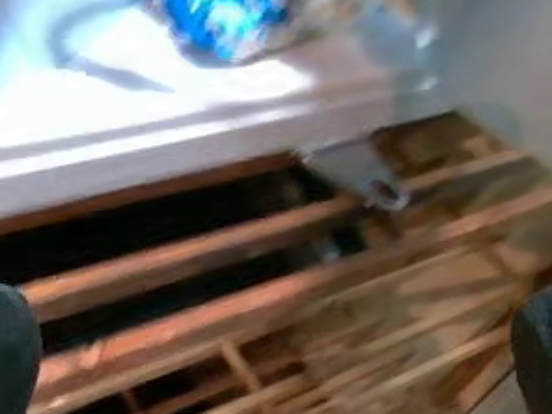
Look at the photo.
Q1. Could you estimate how far point (413, 135) is from the camera?
A1. The camera is 0.376 m from point (413, 135).

Q2. distance point (413, 135) and point (161, 94)
A2. About 0.146 m apart.

Q3. Give the depth of point (204, 49) relative to the camera.
A3. Point (204, 49) sits about 0.302 m away.

Q4. Distance of point (161, 94) from the lens?
A4. Roughly 0.279 m.

Q5. Compare the depth of point (131, 258) and point (476, 396). Which is farther?
A5. The farther one is point (476, 396).

Q6. Please report the distance between the lens and point (153, 331).
A6. It's 0.276 m away.

